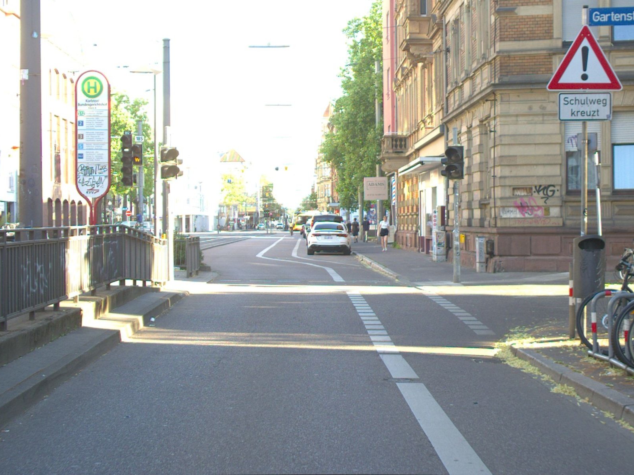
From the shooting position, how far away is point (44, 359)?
12926 millimetres

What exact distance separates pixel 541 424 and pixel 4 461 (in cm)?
402

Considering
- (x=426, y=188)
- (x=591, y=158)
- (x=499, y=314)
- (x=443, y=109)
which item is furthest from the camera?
(x=426, y=188)

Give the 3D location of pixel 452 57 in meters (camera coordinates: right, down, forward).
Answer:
(4.82, -6.35, 48.22)

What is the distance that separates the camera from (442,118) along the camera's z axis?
51199 mm

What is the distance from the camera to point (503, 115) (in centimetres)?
3576

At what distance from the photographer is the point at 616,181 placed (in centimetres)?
3359

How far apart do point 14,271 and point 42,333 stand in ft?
2.83

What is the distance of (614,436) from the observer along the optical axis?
9.63 meters

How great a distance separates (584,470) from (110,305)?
1033cm

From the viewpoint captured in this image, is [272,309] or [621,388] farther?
[272,309]

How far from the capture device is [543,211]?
34.0 meters

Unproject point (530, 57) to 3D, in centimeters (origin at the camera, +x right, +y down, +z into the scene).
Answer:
(535, -448, 3402)

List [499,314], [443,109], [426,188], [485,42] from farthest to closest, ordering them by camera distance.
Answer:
[426,188]
[443,109]
[485,42]
[499,314]

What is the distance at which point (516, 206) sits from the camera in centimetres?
3416

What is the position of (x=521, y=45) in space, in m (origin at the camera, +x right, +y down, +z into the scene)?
(5.14, -4.80, 34.05)

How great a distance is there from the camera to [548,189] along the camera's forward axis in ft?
111

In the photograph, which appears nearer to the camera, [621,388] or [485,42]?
[621,388]

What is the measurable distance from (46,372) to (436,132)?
43.6 m

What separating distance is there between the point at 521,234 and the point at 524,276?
6.98ft

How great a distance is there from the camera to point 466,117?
42537 millimetres

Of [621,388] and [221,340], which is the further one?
[221,340]

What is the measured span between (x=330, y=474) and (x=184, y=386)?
4274mm
